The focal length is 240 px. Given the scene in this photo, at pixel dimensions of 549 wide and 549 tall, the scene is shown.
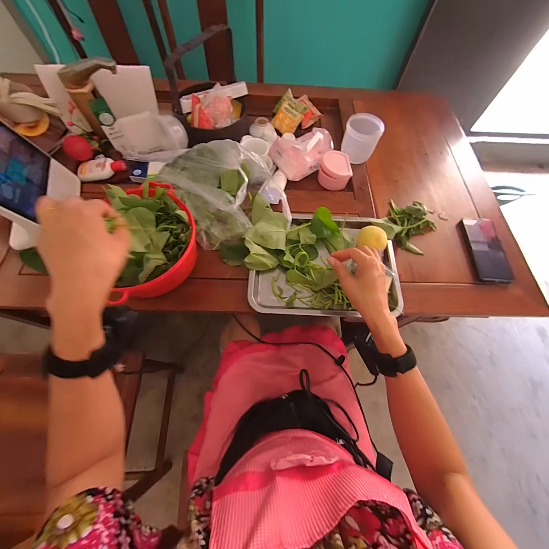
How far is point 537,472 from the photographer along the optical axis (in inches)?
40.37

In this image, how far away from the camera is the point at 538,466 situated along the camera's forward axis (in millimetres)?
1037

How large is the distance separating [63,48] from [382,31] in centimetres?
144.8

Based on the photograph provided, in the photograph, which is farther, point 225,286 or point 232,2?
point 232,2

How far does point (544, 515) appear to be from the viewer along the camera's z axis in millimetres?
971

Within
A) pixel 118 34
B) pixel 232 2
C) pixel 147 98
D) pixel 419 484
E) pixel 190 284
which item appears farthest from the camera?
pixel 118 34

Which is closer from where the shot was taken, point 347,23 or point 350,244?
point 350,244

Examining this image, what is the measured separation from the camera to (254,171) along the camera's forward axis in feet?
1.898

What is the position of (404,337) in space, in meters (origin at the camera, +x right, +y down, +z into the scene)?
(0.668, 0.323, 1.248)

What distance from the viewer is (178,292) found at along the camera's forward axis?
0.484 meters

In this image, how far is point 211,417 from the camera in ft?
1.835

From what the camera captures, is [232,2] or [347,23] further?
[347,23]

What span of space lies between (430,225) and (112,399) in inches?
27.55

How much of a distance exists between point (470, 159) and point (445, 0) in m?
0.775

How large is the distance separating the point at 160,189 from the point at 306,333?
20.23 inches

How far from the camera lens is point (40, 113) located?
0.613 m

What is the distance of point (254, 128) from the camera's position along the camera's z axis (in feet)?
2.417

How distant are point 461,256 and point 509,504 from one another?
1.197 m

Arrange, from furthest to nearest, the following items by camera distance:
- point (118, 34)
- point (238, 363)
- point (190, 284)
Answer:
1. point (118, 34)
2. point (238, 363)
3. point (190, 284)

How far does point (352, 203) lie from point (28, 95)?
0.816 m

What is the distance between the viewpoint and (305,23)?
4.118ft

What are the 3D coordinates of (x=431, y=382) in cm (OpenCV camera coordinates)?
(76.6, 52.6, 118.3)

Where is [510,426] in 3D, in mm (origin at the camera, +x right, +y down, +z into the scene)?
(1072, 690, 1099)
